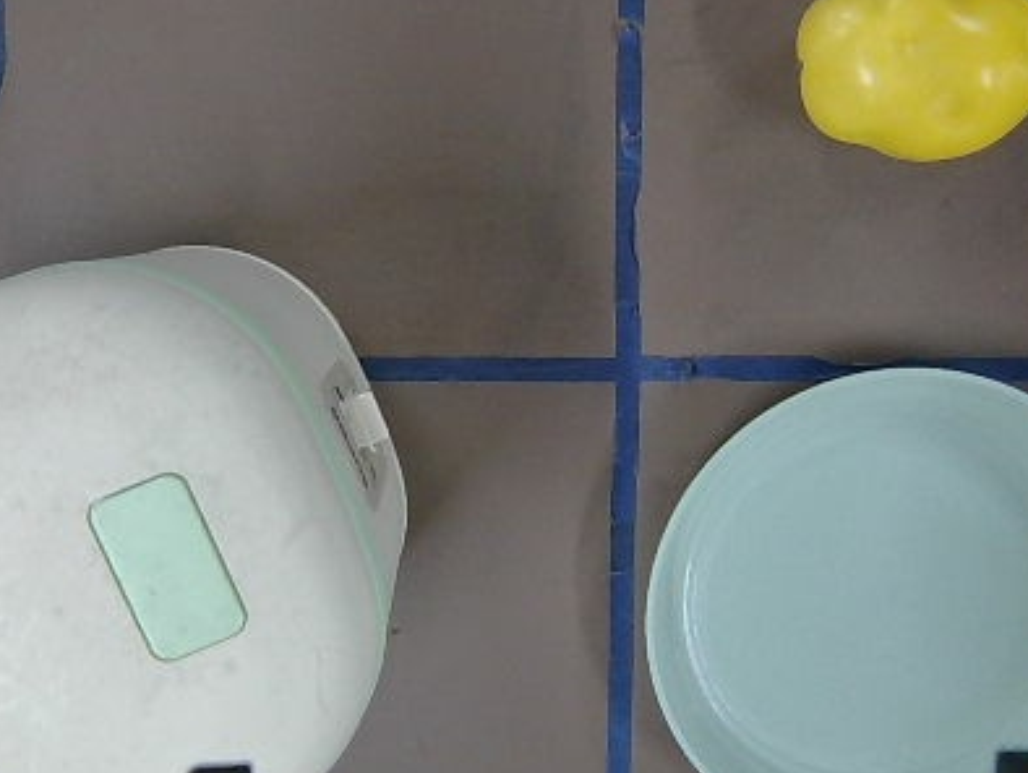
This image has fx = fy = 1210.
How much is the width of the green button in inches? Return JSON.
=> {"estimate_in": 1.0}
I want to know how far the green plate at column 901, row 586 is from the green button at column 160, row 547. Measure in inches. Return JSON.
=> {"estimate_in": 12.5}
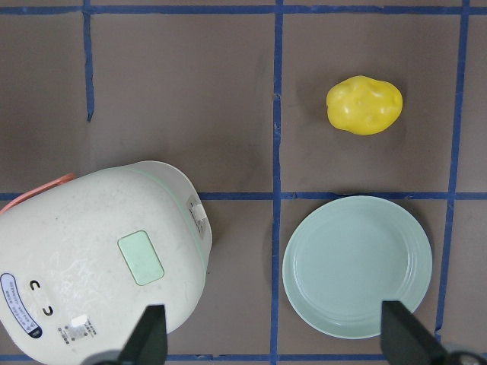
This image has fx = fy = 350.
I want to know how far the green button at column 135, row 246 is from the green plate at column 358, row 254. Measure in inches. Return JSON.
=> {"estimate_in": 12.5}
